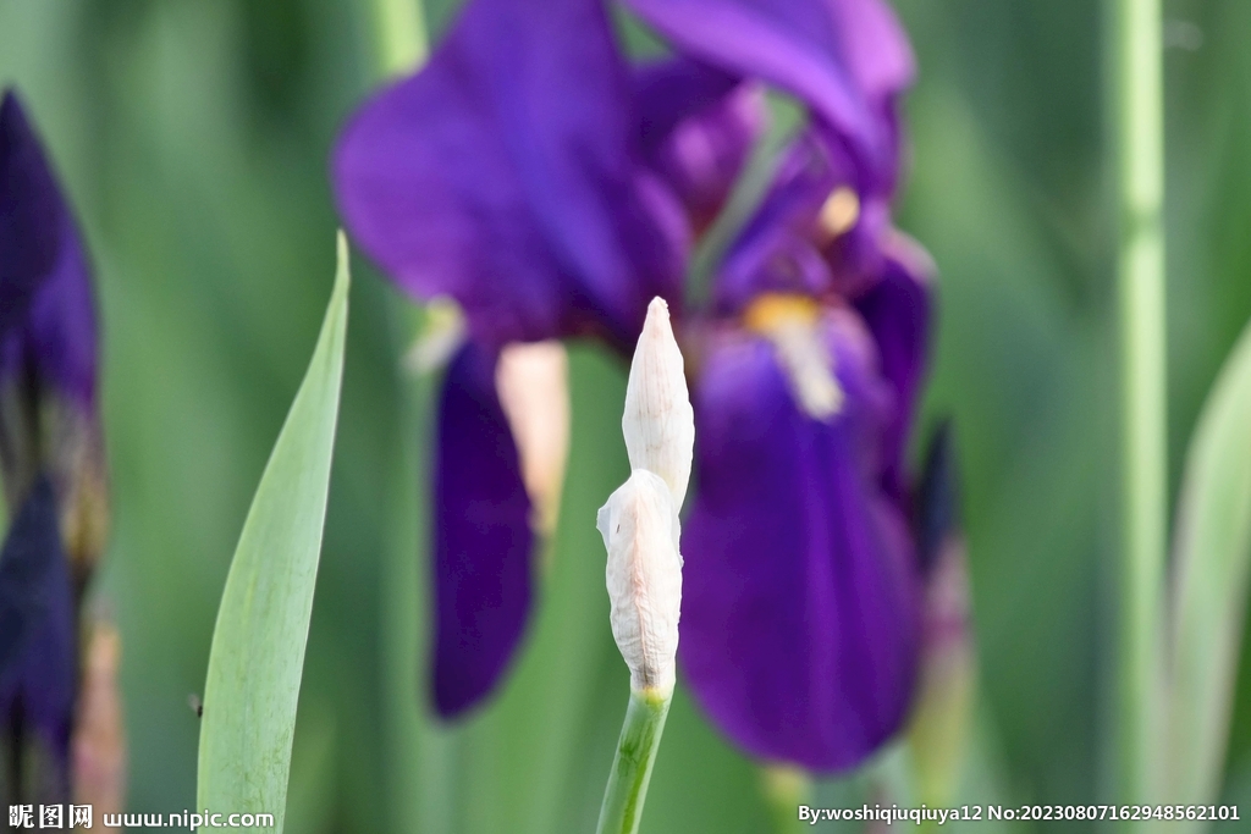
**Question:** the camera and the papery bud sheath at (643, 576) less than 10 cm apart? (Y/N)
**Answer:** N

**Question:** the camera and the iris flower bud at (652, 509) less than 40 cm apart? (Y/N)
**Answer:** Y

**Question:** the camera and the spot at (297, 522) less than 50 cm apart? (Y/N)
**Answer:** Y

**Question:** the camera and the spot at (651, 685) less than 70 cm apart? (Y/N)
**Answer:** Y

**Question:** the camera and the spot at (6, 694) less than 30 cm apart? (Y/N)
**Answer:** N

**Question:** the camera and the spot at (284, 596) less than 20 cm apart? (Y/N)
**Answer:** N

